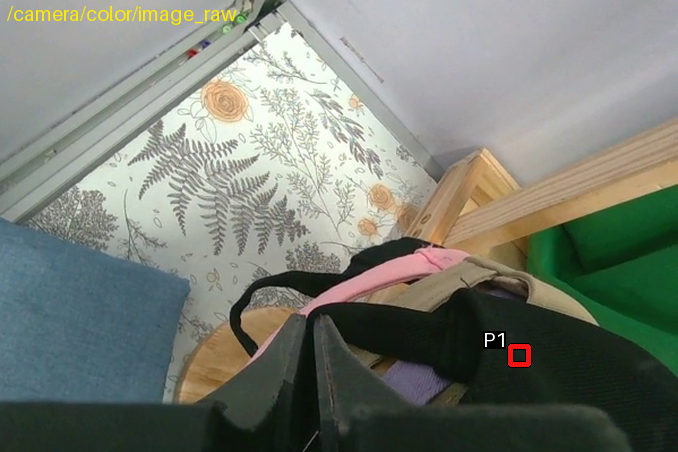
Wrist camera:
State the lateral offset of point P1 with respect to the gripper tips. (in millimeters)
right by 66 millimetres
